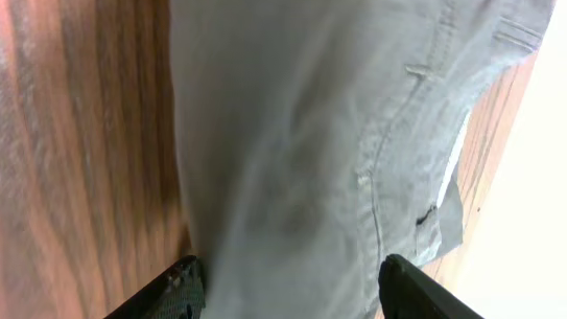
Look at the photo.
Question: Find the real distance, not the image one, between the spot at pixel (102, 183) and the spot at pixel (524, 266).
Answer: Approx. 565 mm.

Question: Find the real distance, not the image one, between the spot at pixel (493, 299) and the spot at pixel (44, 33).
Answer: Approx. 637 mm.

Question: Find the real distance, not the image one, between the spot at pixel (49, 197) and the spot at pixel (27, 72).
Answer: Approx. 40 mm.

Question: Please tell me the depth of the spot at pixel (493, 299) as seen from the camera.
Answer: Approx. 523 mm.

Question: What's the z-distance of the spot at pixel (49, 197) from the camera?
Answer: Approx. 112 mm.

Question: Guess how far the spot at pixel (524, 266) is from the lens.
Answer: Approx. 479 mm.

Question: Estimate the camera's range to the spot at pixel (102, 183).
Answer: Approx. 122 mm.

Question: how far away is the spot at pixel (557, 62) from the camera in this shot
Answer: Approx. 402 mm.

